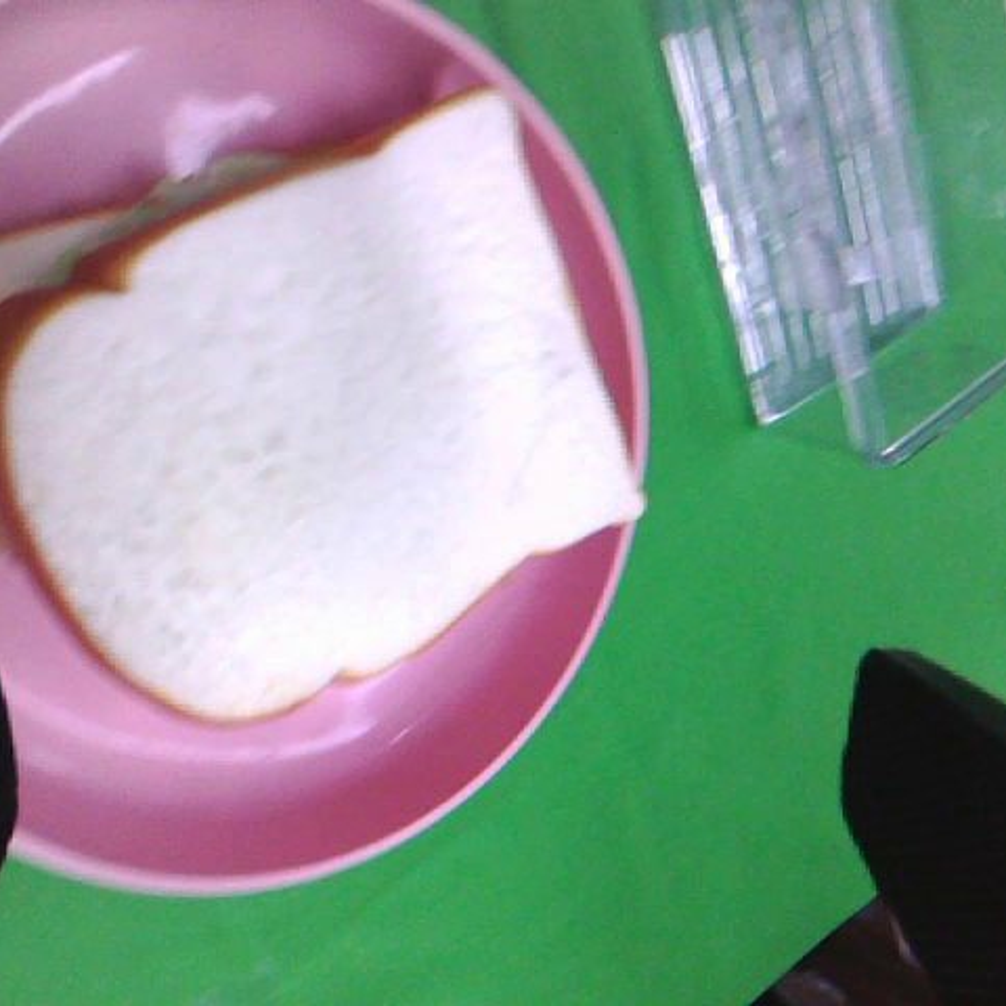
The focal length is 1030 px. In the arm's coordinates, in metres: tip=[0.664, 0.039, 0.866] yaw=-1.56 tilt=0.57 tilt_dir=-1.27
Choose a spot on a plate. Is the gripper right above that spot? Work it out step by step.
Plate: at (17, 114)
Going straight down, the gripper lands at: (149, 519)
Error right in the image ~ -0.015 m
Error up in the image ~ 0.078 m
Image right, in the arm's axes = (cos(yaw), sin(yaw)) = (cos(-1.56), sin(-1.56)) = (0.011, -1.000)
Image up, in the arm's axes = (-sin(yaw), cos(yaw)) = (1.000, 0.011)
Move = error right * image right + error up * image up = -0.015 * (0.011, -1.000) + 0.078 * (1.000, 0.011) = (0.078, 0.016) m
Target = tip + move = (0.664, 0.039) + (0.078, 0.016) = (0.742, 0.055) m
Distance to move = sqrt(0.078**2 + 0.016**2) = 0.080 m
Lined up (within 0.02 m)? 0.080 >= 0.02, so no
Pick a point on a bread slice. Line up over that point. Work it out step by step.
Bread slice: at (311, 407)
Going straight down, the gripper lands at: (149, 519)
Error right in the image ~ 0.035 m
Error up in the image ~ 0.021 m
Image right, in the arm's axes = (cos(yaw), sin(yaw)) = (cos(-1.56), sin(-1.56)) = (0.011, -1.000)
Image up, in the arm's axes = (-sin(yaw), cos(yaw)) = (1.000, 0.011)
Move = error right * image right + error up * image up = 0.035 * (0.011, -1.000) + 0.021 * (1.000, 0.011) = (0.021, -0.035) m
Target = tip + move = (0.664, 0.039) + (0.021, -0.035) = (0.685, 0.004) m
Distance to move = sqrt(0.021**2 + (-0.035)**2) = 0.041 m
Lined up before the move (within 0.02 m)? 0.041 >= 0.02, so no
